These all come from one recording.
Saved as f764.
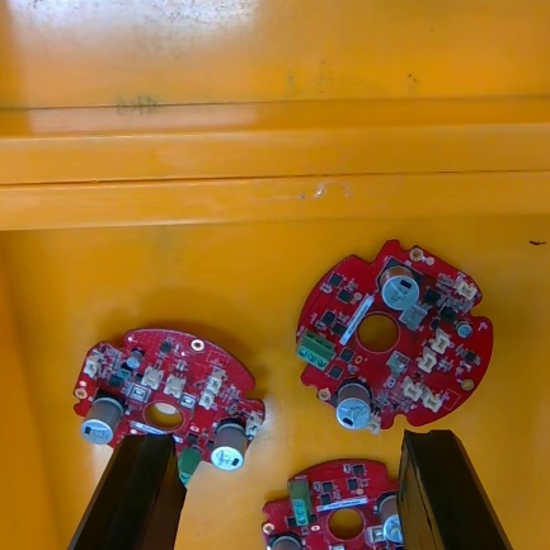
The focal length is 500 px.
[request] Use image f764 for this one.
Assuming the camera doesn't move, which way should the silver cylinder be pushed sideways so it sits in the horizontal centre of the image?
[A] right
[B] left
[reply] [A] right
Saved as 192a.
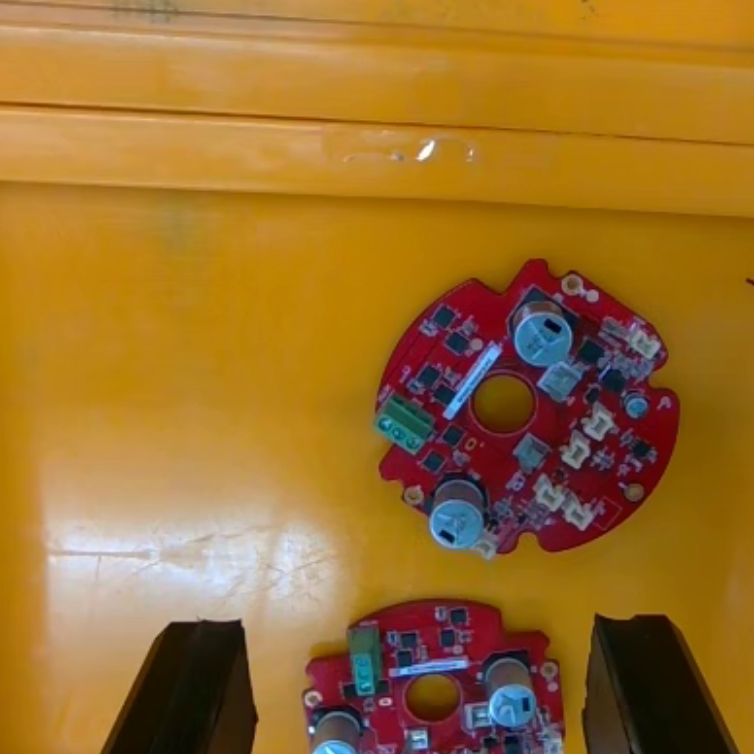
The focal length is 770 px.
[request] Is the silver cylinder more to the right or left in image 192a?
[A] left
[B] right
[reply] [B] right
